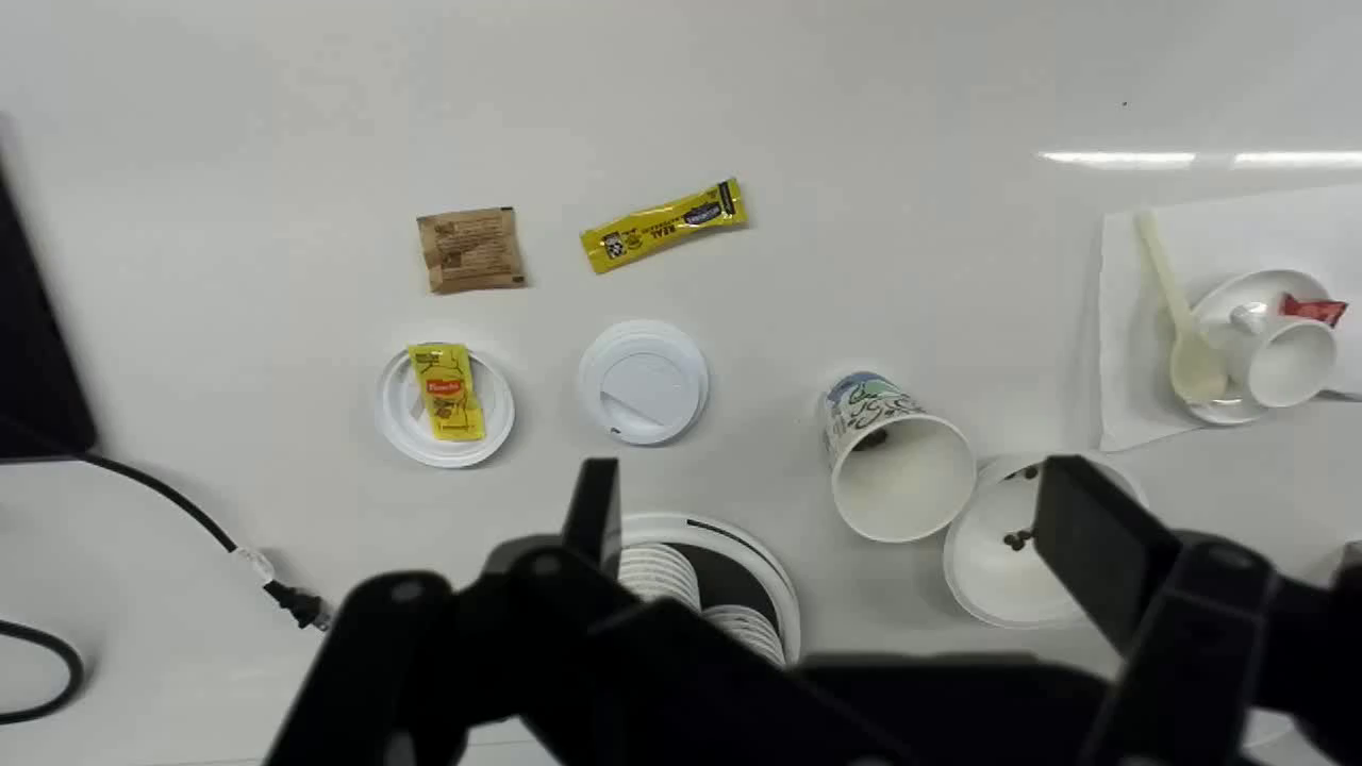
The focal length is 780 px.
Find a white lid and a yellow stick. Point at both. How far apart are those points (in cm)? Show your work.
White lid: at (645, 383), depth ≈ 53.7 cm
Yellow stick: at (665, 227), depth ≈ 51.5 cm
Offset in the image plane ≈ 10.4 cm
Depth offset = 53.7 - 51.5 = 2.2 cm
Straight-line distance = √(offset in the image plane² + depth offset²) = √(10.4² + 2.2²) = 10.6 cm
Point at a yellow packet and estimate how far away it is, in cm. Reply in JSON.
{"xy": [449, 394], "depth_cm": 53.8}
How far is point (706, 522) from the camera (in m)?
0.594
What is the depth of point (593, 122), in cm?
49.4
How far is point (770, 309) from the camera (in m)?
0.546
